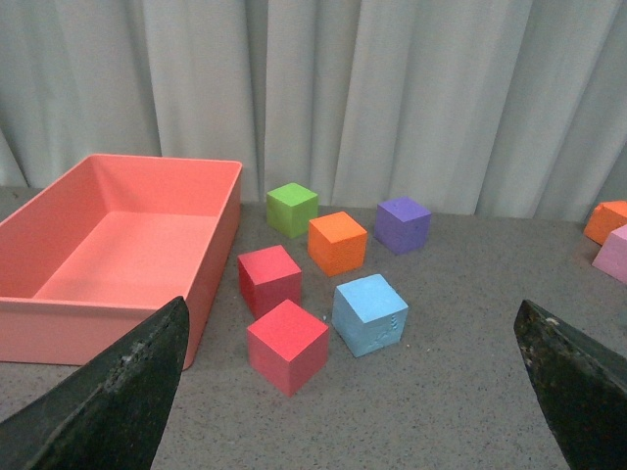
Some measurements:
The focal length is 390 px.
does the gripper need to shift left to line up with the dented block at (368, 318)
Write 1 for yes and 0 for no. 0
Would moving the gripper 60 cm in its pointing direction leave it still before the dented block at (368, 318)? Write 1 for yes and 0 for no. 0
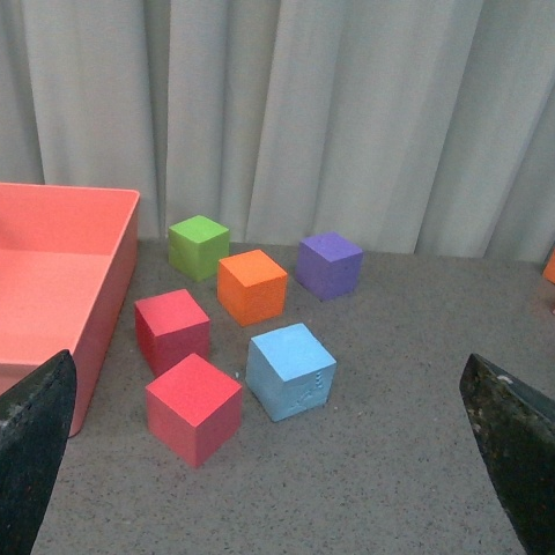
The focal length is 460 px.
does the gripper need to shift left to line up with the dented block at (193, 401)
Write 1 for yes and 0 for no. 1
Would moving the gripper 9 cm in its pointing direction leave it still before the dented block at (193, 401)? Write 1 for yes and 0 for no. 1
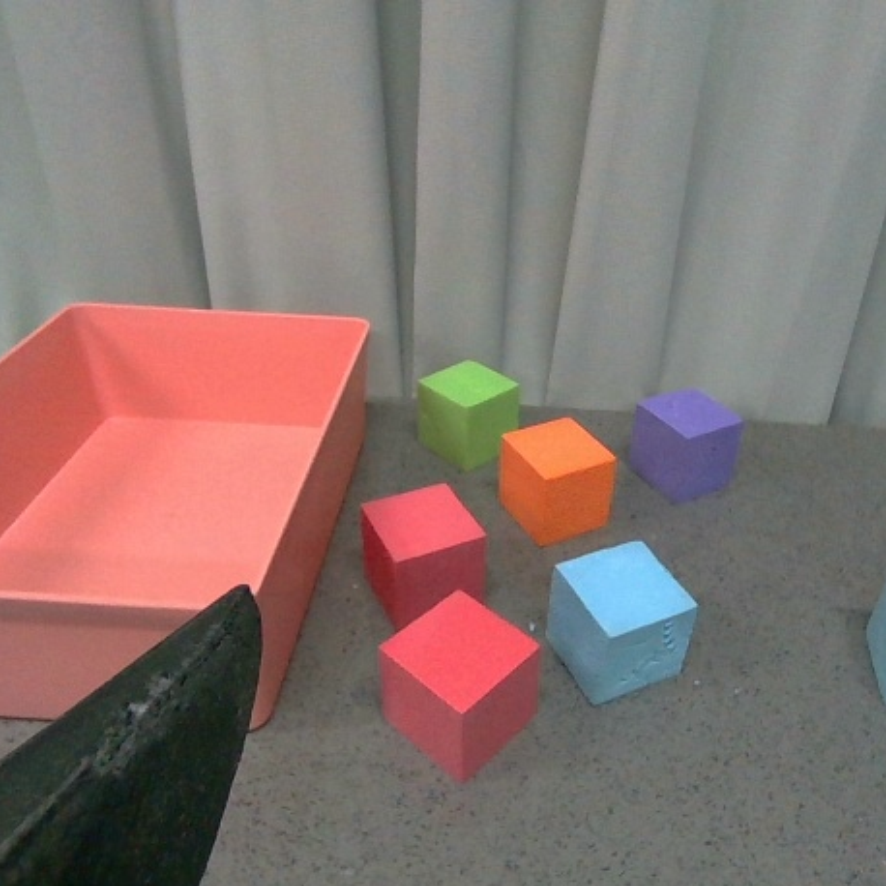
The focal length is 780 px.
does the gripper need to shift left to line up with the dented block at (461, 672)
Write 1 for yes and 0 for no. 1
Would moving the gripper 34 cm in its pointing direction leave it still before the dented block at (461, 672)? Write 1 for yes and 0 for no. 0
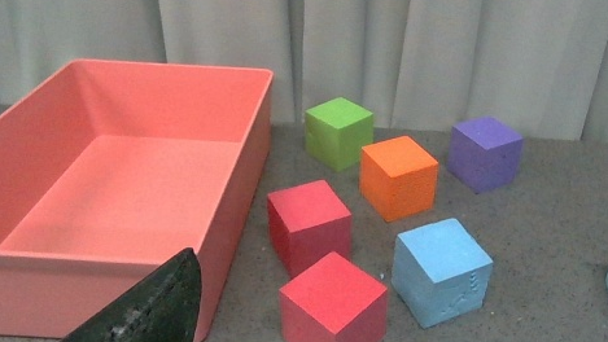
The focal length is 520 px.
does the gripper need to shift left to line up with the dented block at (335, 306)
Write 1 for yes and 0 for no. 1
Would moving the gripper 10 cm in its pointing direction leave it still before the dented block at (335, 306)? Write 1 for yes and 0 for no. 1
